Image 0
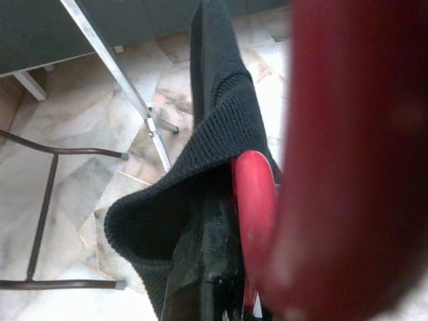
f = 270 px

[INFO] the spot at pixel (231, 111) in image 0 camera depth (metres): 0.087
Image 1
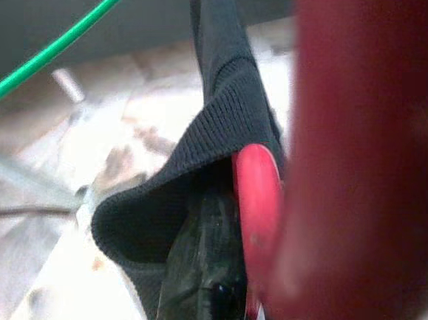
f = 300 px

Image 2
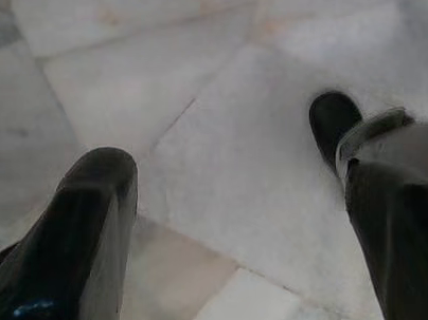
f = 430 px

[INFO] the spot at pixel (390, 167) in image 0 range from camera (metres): 0.069
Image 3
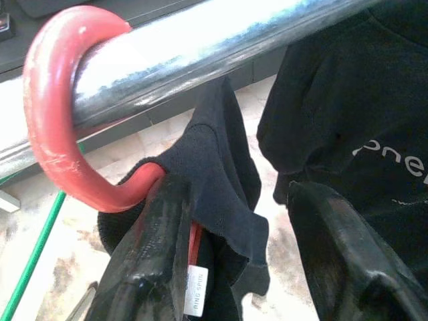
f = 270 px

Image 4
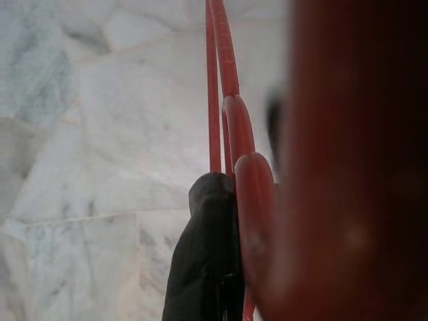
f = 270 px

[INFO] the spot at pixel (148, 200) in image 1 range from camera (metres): 0.075
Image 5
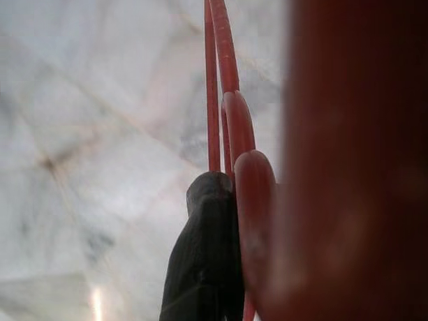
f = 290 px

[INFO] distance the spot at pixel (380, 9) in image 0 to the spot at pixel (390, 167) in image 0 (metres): 0.038
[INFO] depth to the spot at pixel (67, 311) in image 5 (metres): 0.852
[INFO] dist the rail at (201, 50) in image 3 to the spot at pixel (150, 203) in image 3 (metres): 0.049
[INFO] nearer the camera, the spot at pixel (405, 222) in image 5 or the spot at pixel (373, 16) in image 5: spot at pixel (405, 222) in image 5
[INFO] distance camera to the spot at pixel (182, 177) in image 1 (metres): 0.073
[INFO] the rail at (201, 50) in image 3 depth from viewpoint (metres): 0.084
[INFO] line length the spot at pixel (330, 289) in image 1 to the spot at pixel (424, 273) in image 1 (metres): 0.021
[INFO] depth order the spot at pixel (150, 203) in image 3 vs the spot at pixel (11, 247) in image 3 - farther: spot at pixel (11, 247) in image 3
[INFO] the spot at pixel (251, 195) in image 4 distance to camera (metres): 0.074
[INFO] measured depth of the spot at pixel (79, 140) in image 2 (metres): 0.679
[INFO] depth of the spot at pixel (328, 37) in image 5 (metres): 0.169
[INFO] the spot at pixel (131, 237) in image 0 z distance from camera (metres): 0.079
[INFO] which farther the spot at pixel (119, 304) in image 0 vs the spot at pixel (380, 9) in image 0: spot at pixel (119, 304) in image 0
